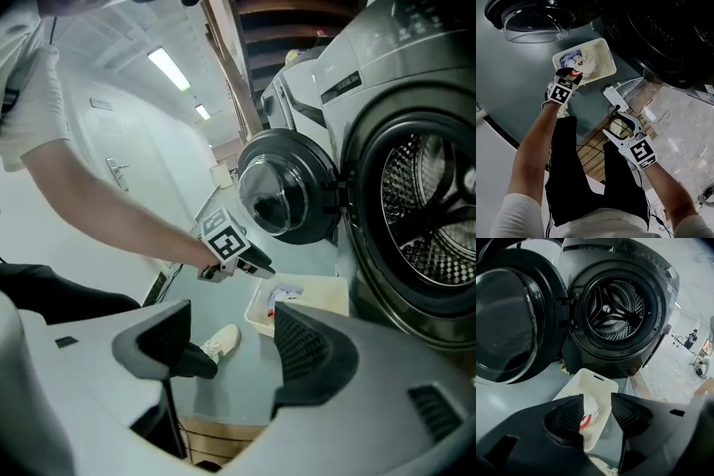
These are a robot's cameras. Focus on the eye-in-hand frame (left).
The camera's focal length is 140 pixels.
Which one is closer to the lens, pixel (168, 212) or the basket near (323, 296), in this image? It's the basket near (323, 296).
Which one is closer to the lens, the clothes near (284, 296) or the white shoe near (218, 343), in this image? It's the white shoe.
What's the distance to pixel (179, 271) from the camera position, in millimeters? Roughly 1100 millimeters.
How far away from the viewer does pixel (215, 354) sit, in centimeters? Roughly 45.5 centimeters from the viewpoint.
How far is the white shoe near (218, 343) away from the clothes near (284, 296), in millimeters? Best guess: 342 millimeters.
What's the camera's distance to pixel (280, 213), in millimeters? The camera is 436 millimeters from pixel (280, 213).
